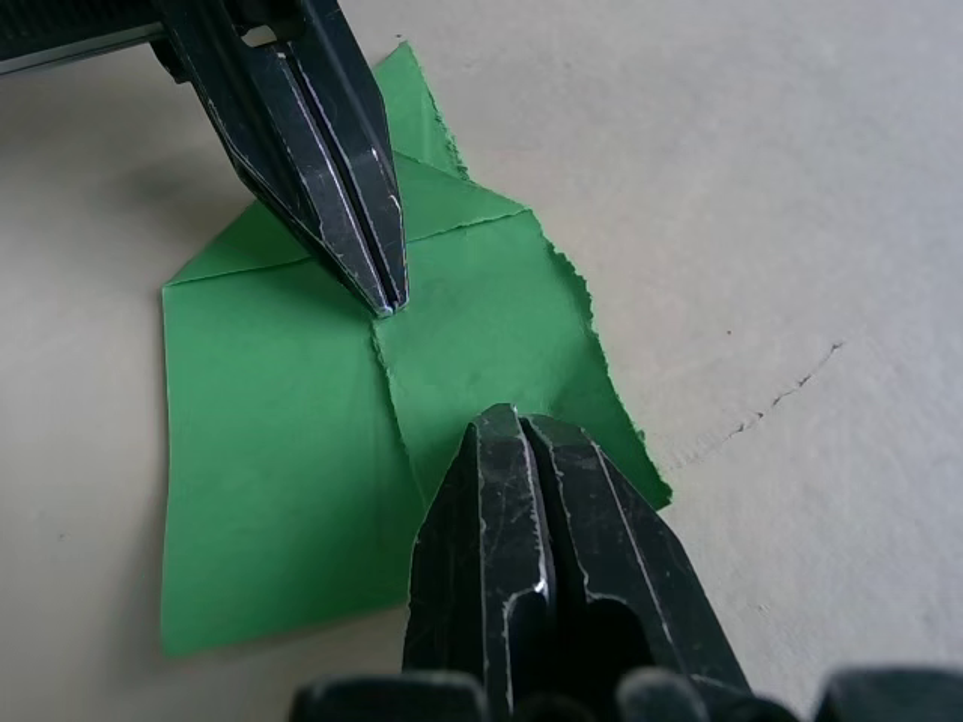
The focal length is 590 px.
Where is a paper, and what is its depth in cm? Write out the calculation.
Pixel: (319, 417)
Edge pixels: (169, 411), (567, 263)
Size in pixels = √((567 - 169)² + (411 - 263)²) = 425 px
Physical size ≈ 8.3 cm
Distance = focal length × physical size / size in pixels = 590 × 8.3 / 425 = 11.5 cm
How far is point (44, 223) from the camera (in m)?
0.132
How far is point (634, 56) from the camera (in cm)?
15.9
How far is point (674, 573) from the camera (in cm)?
6.2
